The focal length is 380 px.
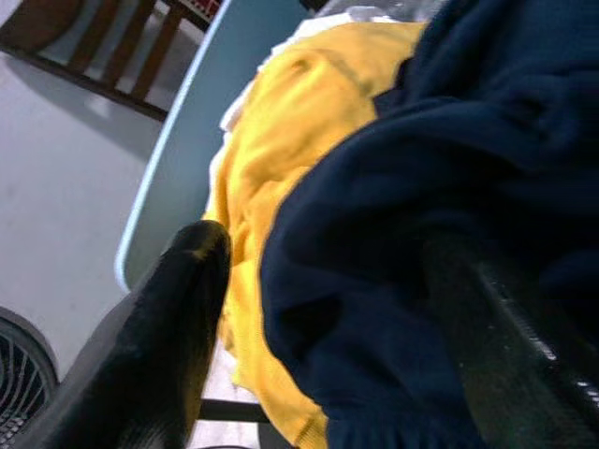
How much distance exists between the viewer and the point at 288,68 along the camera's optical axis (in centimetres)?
24.7

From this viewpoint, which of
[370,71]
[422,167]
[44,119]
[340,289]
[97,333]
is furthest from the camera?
[44,119]

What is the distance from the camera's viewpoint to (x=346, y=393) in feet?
0.441

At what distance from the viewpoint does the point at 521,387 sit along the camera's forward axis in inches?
2.45

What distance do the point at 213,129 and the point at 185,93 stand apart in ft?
0.143

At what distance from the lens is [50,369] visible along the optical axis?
46.6cm

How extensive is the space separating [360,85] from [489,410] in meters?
0.187

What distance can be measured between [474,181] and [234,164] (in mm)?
207

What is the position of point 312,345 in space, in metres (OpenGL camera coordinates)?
(0.005, -0.044, -0.138)

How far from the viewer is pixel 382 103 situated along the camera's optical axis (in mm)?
187

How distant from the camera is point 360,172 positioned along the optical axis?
0.327 feet

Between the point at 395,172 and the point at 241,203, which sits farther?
the point at 241,203

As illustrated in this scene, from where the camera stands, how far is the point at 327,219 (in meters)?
0.106

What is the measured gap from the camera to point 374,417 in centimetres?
13.2

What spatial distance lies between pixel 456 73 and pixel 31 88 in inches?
42.70

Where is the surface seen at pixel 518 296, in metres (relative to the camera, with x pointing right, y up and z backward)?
(0.038, -0.012, -0.065)

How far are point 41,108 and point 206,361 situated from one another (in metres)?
1.089

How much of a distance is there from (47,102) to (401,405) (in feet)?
3.618

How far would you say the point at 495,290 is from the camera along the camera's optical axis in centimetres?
6.8

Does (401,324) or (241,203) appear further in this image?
(241,203)

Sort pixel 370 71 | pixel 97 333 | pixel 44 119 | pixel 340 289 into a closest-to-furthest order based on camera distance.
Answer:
1. pixel 97 333
2. pixel 340 289
3. pixel 370 71
4. pixel 44 119

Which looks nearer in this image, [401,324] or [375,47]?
[401,324]

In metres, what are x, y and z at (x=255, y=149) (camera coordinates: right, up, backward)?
(-0.030, 0.053, -0.258)
